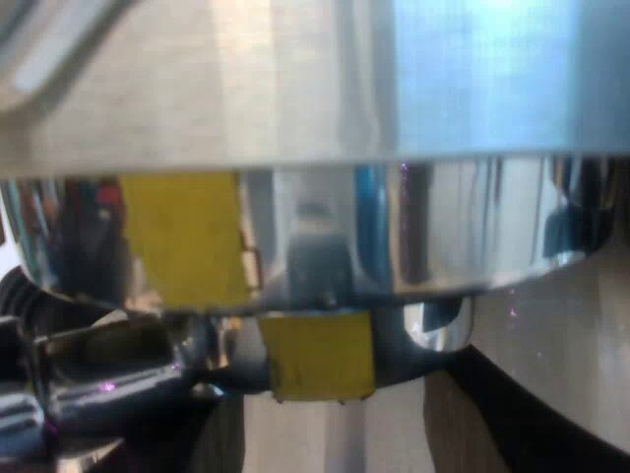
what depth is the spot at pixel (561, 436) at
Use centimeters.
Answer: ~7.8 cm
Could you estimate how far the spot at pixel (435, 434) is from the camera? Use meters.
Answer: ~0.116 m
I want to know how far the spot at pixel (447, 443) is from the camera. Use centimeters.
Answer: ~10.8 cm
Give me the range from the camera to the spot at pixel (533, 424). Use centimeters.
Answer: ~8.2 cm
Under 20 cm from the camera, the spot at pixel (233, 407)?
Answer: yes
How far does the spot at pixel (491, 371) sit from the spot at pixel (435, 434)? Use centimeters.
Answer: ~2.6 cm
